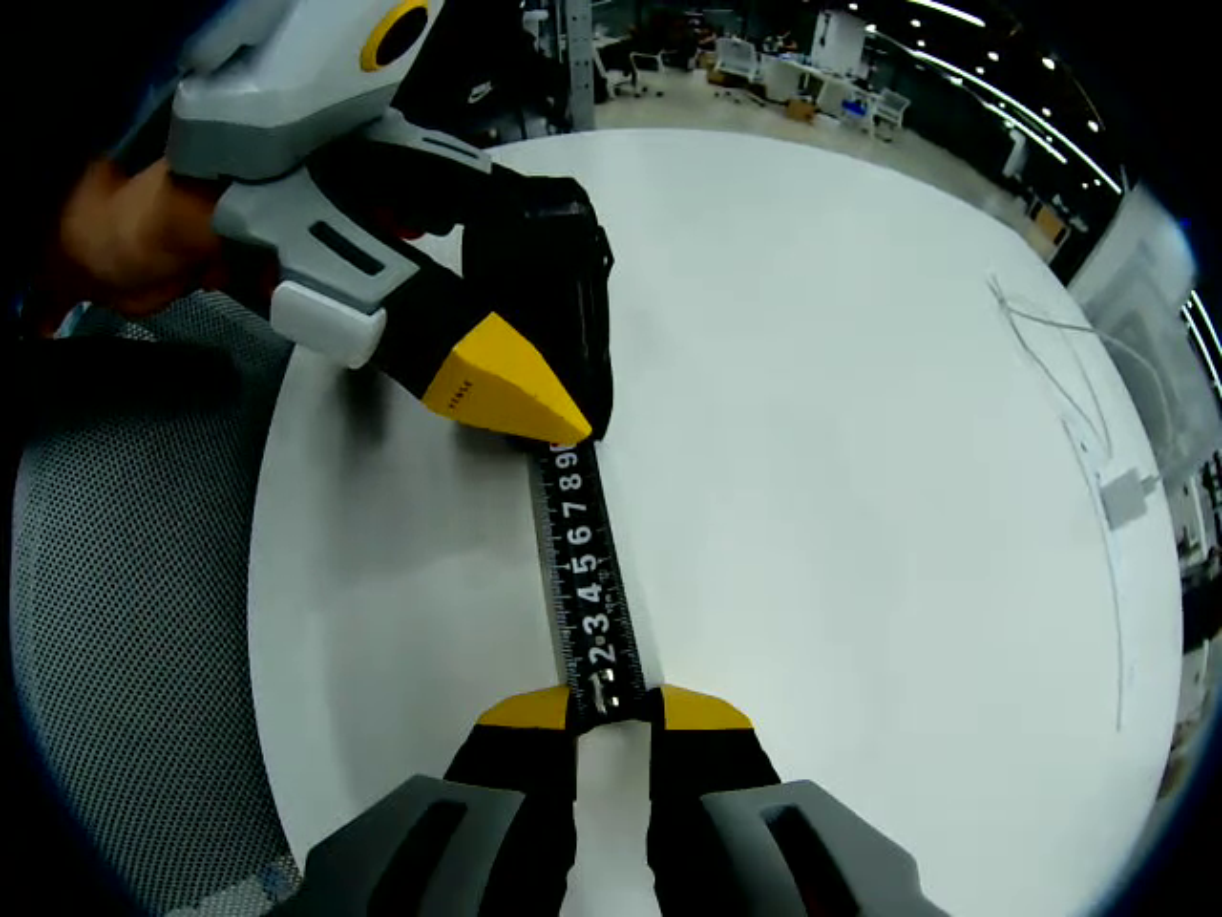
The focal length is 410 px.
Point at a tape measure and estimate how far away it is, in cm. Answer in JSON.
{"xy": [587, 602], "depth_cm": 11.7}
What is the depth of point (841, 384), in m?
0.17
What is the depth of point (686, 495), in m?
0.15
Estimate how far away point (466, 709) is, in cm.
12.2
